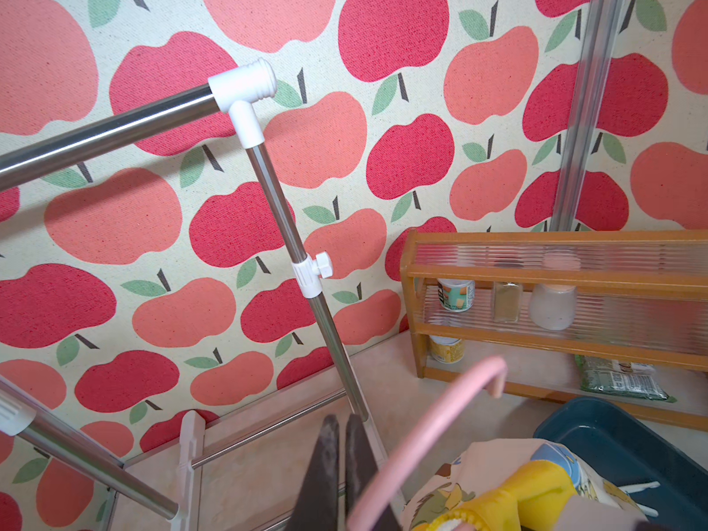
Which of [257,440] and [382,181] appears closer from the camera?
[382,181]

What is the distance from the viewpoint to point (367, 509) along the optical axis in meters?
0.06

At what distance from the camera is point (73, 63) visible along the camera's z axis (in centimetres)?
35.8

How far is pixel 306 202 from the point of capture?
1.801 feet

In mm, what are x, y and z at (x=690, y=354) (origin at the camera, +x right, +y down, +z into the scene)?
(460, 114, 431)

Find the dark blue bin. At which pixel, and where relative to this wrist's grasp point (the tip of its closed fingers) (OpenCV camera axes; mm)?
(612,441), offset (421, 217, 408)

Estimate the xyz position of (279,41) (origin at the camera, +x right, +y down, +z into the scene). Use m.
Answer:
(-0.111, -0.308, 0.426)

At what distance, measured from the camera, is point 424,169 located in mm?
598

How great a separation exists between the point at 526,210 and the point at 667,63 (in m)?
0.31

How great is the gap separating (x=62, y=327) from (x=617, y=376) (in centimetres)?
96.3

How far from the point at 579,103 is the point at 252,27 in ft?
2.06

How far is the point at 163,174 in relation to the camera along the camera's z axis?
447 mm

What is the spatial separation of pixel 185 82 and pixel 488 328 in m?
0.60

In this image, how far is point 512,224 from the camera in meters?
0.74

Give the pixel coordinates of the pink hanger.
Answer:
(429, 427)

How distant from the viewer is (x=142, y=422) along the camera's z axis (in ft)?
2.11

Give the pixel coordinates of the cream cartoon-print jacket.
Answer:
(474, 469)

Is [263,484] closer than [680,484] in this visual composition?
No

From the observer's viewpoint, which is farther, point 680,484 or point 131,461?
point 131,461

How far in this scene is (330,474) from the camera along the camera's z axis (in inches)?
2.75
